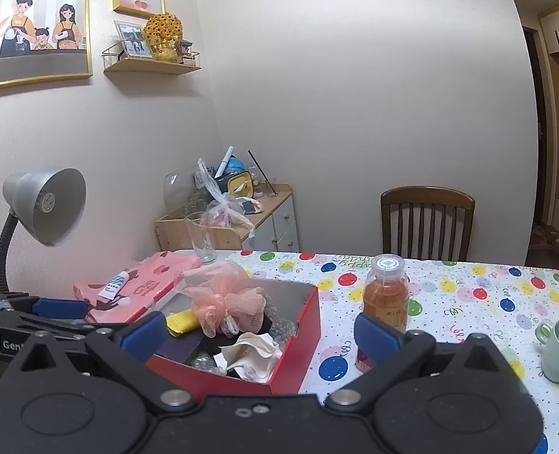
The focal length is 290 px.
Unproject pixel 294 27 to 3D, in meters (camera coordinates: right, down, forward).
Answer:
(0.081, -0.924, 1.100)

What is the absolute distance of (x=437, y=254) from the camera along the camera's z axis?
122.7 cm

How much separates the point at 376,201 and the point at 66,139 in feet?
4.095

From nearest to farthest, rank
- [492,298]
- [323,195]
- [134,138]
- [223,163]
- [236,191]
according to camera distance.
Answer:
[492,298] → [134,138] → [236,191] → [223,163] → [323,195]

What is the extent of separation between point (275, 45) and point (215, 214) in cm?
85.9

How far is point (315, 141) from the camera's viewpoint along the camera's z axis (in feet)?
4.214

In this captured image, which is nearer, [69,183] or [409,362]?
[409,362]

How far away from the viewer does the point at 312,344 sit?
0.428 metres

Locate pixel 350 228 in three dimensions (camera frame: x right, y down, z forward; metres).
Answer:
(0.348, 0.005, 1.379)

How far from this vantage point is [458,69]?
0.934 m

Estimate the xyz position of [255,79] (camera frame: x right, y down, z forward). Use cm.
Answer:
(-10.6, -70.5, 125.1)

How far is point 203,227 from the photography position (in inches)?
33.38

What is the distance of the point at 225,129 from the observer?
139.3 cm

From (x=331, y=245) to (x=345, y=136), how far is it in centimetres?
54.6

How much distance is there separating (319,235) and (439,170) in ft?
2.219

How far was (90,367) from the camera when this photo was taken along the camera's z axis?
73 mm

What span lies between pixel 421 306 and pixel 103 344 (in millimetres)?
556

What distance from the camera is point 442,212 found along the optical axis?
117.1 centimetres

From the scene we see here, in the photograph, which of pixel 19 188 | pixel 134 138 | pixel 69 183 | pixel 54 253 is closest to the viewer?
pixel 19 188

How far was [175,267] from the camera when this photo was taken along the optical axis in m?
0.758

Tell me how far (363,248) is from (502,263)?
77.5cm

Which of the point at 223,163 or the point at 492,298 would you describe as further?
the point at 223,163
